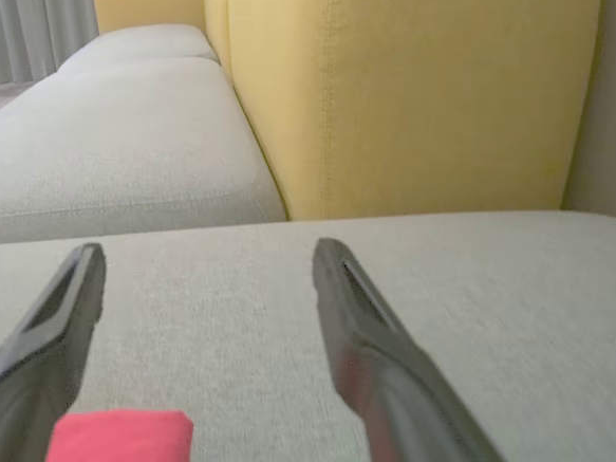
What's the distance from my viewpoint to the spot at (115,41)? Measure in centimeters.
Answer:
206.6
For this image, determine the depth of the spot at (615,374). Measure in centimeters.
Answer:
30.0
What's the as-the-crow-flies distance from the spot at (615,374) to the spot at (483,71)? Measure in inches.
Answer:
14.0
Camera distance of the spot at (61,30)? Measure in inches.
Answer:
129.5
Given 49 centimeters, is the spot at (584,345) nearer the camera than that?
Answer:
yes
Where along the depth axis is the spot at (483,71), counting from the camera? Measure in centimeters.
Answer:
56.6
